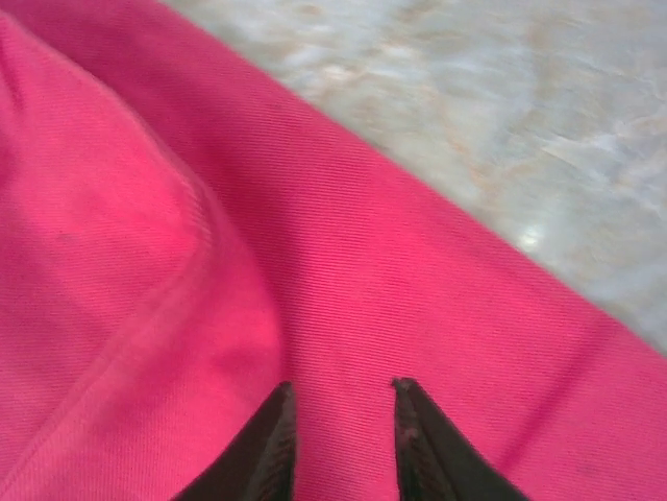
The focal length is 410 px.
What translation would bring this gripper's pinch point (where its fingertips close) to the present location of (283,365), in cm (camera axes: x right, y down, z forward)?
(-2.4, 1.2, 7.3)

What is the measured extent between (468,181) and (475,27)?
6.4 cm

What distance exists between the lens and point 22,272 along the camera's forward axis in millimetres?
175

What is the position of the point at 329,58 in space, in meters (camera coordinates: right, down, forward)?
(-0.004, -0.082, 0.174)

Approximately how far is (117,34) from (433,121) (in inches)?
5.76

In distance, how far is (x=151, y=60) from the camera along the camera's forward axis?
0.596 feet

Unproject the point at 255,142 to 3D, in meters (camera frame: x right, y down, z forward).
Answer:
(-0.035, -0.047, 0.176)

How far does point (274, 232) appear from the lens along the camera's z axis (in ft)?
0.561

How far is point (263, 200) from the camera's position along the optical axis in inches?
6.79

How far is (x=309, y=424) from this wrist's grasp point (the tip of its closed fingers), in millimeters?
82

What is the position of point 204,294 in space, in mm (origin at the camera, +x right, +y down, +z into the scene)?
(-54, 17, 166)

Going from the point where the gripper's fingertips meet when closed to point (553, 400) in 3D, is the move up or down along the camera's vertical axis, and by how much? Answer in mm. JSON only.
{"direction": "down", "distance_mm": 23}

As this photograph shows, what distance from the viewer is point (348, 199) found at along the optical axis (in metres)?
0.171

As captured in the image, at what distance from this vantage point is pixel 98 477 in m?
0.168

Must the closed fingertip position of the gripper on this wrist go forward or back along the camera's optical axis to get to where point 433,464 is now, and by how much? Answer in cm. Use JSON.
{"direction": "back", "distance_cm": 3.5}

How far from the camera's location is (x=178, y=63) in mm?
181

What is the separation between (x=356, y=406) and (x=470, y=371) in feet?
0.157

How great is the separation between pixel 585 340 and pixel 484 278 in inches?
1.79

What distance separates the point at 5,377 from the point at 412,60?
0.217 meters

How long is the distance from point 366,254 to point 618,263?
0.324 ft

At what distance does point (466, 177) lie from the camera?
6.55 inches

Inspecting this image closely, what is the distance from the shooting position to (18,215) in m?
0.177
